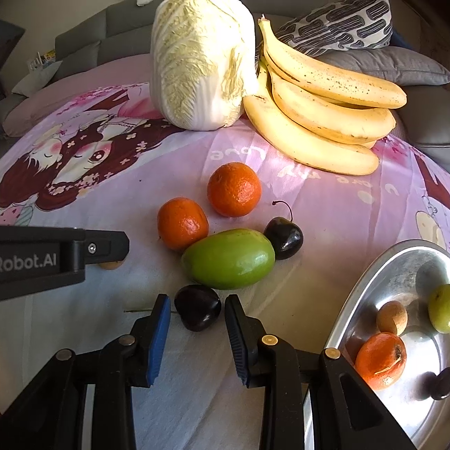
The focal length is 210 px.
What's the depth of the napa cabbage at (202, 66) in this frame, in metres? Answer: around 0.134 m
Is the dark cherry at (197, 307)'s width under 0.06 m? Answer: yes
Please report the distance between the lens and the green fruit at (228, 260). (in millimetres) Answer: around 115 mm
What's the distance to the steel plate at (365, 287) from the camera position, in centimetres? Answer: around 8.9 cm
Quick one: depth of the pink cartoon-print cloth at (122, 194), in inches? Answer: around 7.3 in
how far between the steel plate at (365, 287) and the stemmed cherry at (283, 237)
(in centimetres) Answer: around 6.1 cm
